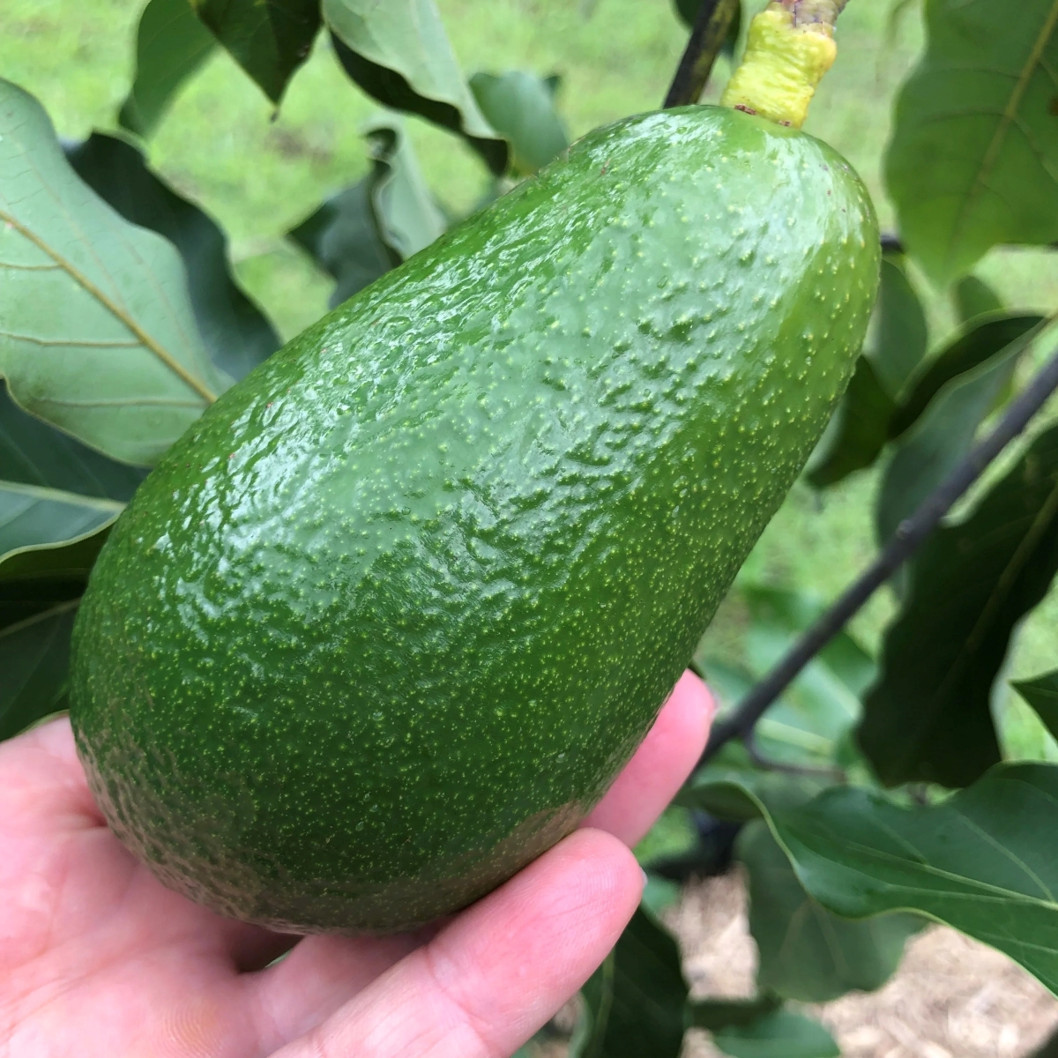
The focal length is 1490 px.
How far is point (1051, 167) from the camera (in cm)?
29.7
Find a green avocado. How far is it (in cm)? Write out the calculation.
Position in the image: (471, 525)
Endpoints: (153, 868), (820, 145)
Size in pixels = √((820 - 153)² + (868 - 145)²) = 984 px
Actual size ≈ 15.5 cm
Distance = focal length · actual size / size in pixels = 1490 · 15.5 / 984 = 23.5 cm
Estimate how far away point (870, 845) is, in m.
0.277
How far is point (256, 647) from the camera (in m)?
0.230
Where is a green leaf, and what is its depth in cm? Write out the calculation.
Position in the image: (194, 244)
Endpoints: (94, 132), (264, 359)
Size in pixels = √((264 - 94)² + (359 - 132)²) = 284 px
Actual size ≈ 5.6 cm
Distance = focal length · actual size / size in pixels = 1490 · 5.6 / 284 = 29.4 cm
